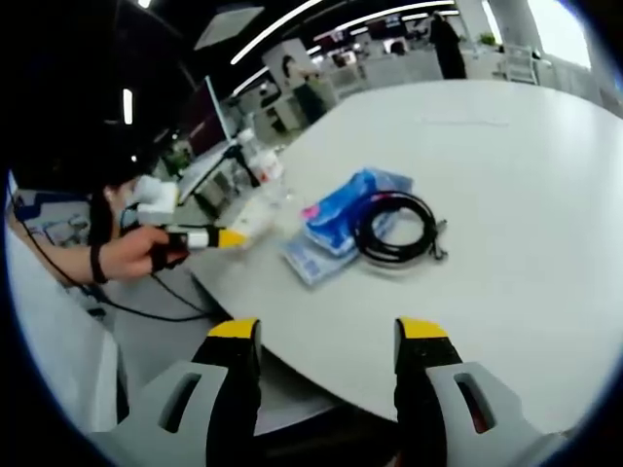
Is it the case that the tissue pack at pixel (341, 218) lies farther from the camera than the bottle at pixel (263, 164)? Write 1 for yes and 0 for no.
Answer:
0
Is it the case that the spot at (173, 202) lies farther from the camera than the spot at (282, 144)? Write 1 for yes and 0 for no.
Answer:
0
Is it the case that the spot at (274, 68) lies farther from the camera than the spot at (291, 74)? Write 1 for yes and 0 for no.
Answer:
1
